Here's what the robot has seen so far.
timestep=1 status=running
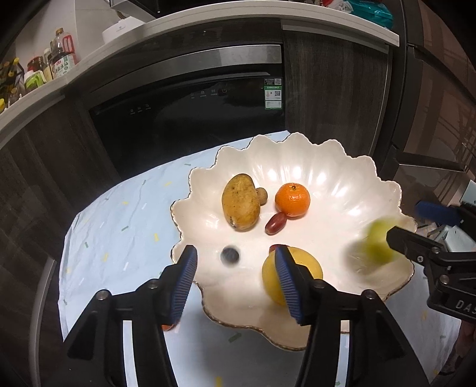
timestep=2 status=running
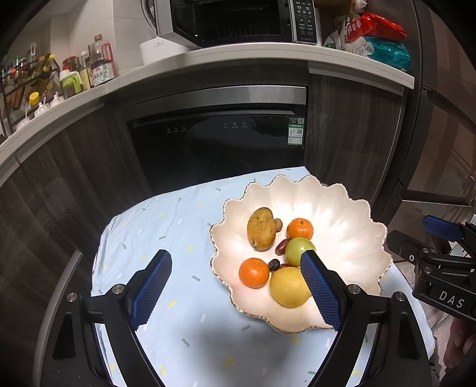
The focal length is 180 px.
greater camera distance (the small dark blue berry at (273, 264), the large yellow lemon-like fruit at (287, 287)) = The small dark blue berry.
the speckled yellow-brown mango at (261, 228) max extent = 7.6 cm.
